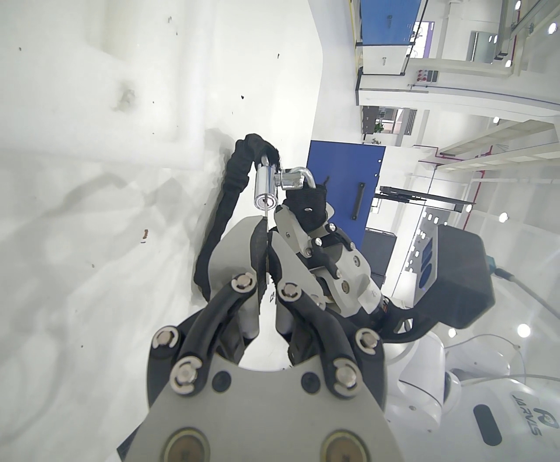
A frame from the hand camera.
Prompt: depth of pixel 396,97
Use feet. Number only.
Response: 15.0

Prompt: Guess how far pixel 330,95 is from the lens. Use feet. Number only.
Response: 10.3

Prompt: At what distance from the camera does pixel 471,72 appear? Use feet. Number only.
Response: 12.5

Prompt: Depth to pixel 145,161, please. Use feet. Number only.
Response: 0.4

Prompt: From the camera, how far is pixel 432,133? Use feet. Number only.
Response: 18.7

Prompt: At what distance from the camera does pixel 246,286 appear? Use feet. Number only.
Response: 0.3

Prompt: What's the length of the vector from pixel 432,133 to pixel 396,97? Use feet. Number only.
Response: 7.0

